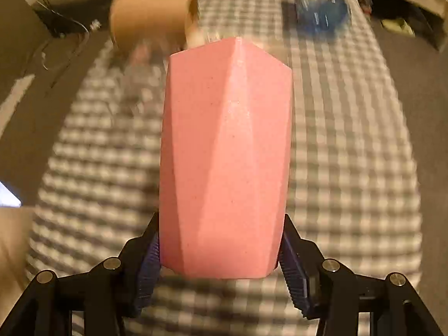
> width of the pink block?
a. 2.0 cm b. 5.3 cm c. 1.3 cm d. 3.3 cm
b
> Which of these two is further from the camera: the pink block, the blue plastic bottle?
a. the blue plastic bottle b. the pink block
a
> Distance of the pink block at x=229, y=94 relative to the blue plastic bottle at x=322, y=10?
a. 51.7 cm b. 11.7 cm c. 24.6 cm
c
